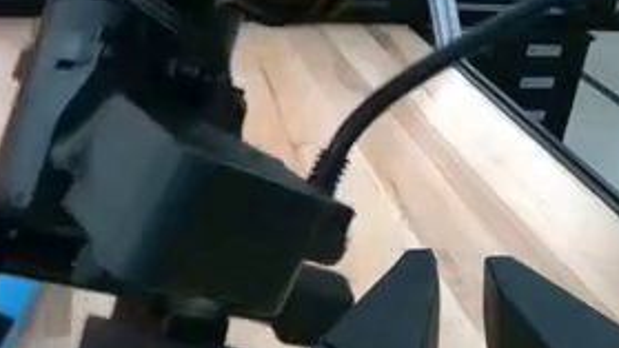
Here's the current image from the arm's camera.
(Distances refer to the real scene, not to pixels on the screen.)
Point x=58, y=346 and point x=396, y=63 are 418 millimetres apart.
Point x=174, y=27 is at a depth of 181 millimetres.
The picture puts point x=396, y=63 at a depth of 643 millimetres.
